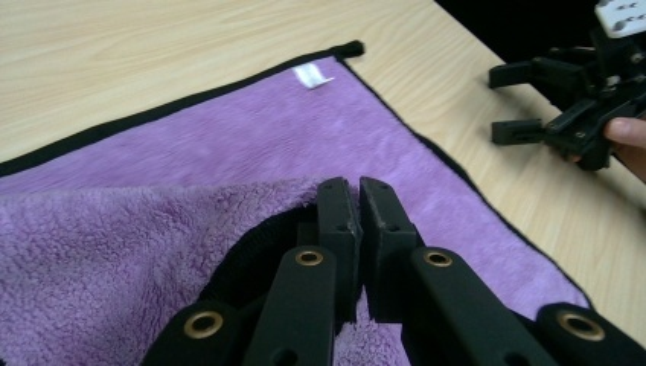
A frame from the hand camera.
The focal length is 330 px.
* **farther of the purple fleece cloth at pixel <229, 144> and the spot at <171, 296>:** purple fleece cloth at pixel <229, 144>
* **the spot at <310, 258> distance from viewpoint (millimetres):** 75
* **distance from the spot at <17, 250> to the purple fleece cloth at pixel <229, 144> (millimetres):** 113
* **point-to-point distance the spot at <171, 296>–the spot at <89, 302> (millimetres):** 29
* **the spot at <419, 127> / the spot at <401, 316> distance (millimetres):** 233
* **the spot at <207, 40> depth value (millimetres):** 246
